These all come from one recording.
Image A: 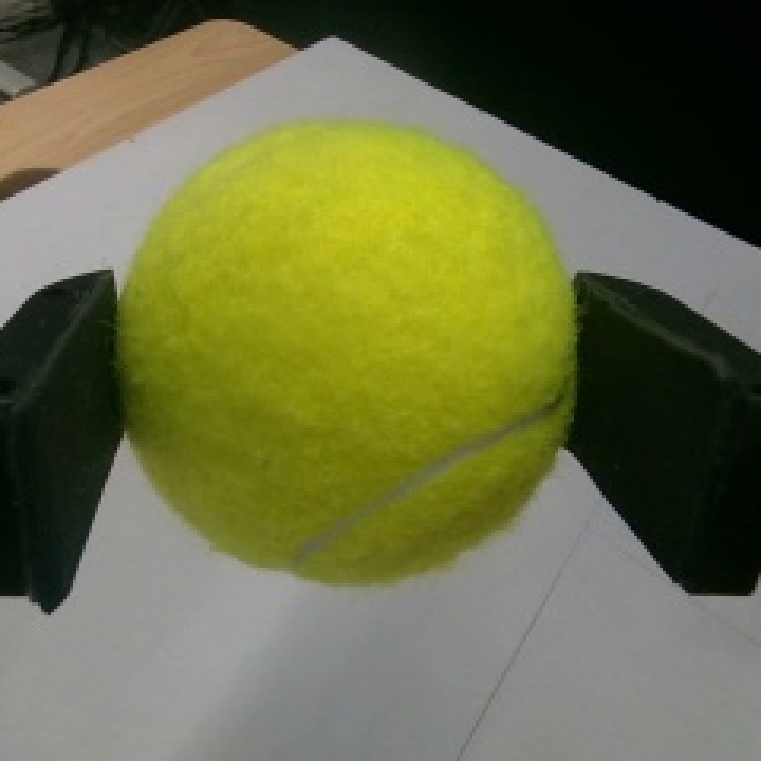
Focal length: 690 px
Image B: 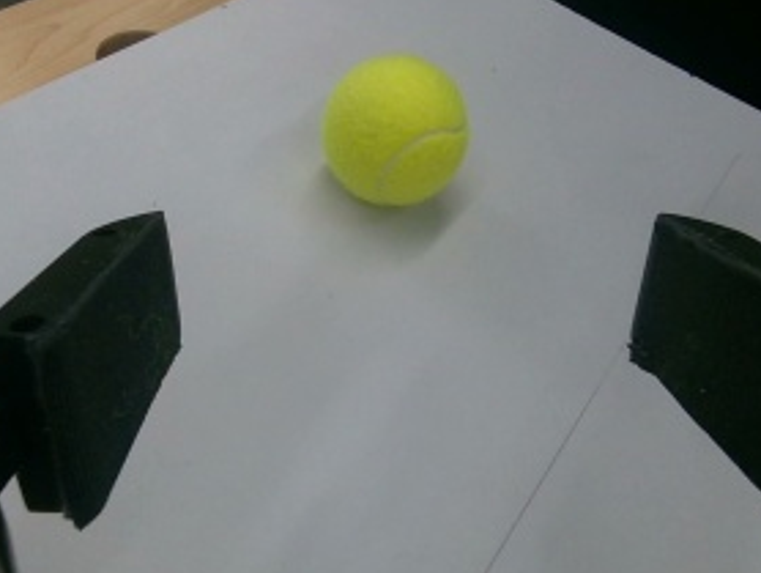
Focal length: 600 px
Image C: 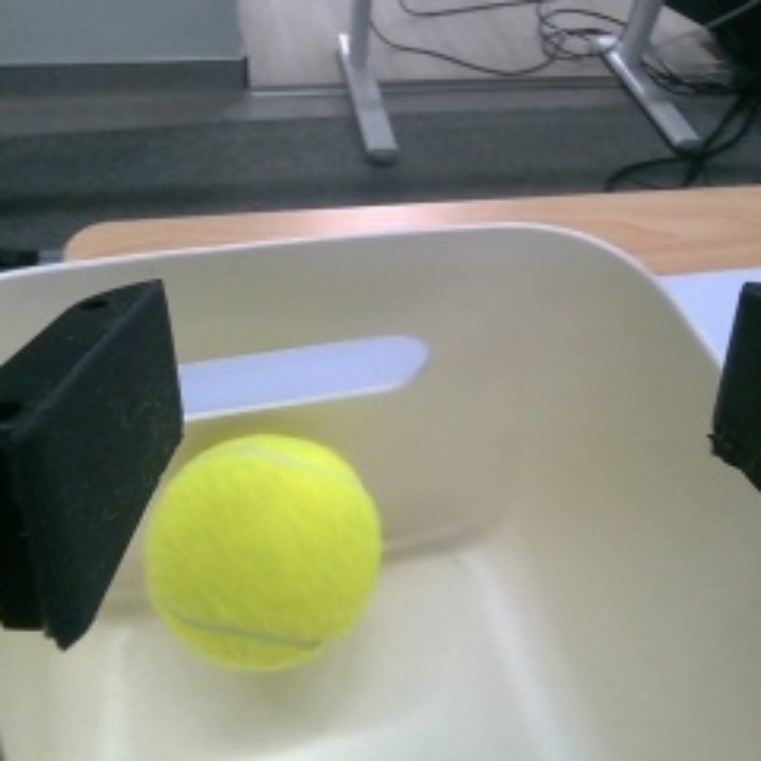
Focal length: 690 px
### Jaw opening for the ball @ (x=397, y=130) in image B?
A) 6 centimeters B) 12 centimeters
A

